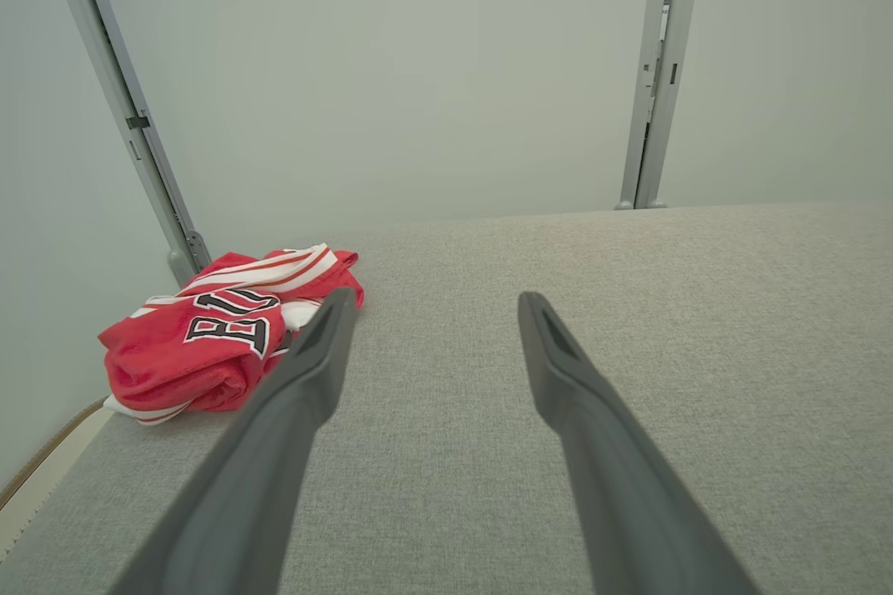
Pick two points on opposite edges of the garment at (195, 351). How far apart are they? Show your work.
True span ~ 25.1 cm
Endpoints: (105, 405), (357, 257)
Apparent span = sqrt((357 - 105)**2 + (405 - 257)**2) = 292 px
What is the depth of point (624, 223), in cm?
46.0
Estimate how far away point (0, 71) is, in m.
0.494
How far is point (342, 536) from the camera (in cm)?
20.5
